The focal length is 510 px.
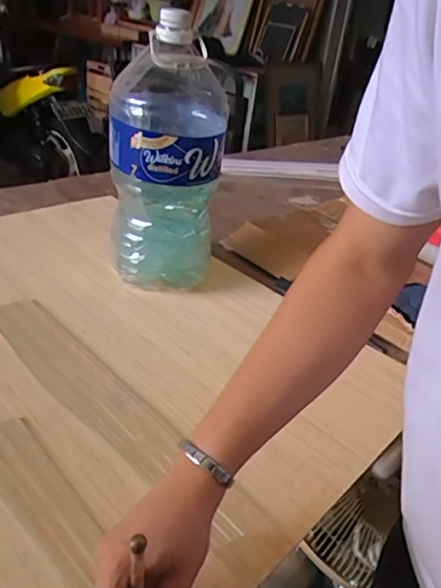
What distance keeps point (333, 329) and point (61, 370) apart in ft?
1.260

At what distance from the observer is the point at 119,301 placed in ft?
2.615

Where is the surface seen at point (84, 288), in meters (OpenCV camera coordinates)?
(-0.217, -0.009, 0.818)

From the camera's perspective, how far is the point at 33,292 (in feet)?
2.588

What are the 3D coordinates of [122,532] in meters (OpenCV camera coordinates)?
(-0.072, 0.176, 0.383)

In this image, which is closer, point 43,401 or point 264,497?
point 264,497

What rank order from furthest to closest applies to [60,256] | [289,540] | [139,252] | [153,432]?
[60,256], [139,252], [153,432], [289,540]

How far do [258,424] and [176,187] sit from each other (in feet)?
1.339

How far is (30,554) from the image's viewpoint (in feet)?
1.504

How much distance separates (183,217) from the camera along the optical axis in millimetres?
777

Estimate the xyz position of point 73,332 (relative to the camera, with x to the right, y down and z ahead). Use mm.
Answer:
(-206, 54, 723)

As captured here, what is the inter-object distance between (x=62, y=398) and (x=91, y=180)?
73.1 cm

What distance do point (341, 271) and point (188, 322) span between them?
402mm

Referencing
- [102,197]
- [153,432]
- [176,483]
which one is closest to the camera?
[176,483]

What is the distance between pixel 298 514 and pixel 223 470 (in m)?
0.154

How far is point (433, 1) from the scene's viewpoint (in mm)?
244

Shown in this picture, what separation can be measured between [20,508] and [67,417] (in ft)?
0.393

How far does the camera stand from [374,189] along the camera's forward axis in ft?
1.140

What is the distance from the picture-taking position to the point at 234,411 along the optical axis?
42.4 centimetres

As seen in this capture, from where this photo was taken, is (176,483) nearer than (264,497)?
Yes

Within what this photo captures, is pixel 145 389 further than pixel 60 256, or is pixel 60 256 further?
pixel 60 256

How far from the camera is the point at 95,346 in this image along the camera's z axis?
0.712 m

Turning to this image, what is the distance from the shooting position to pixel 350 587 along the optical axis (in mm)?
878
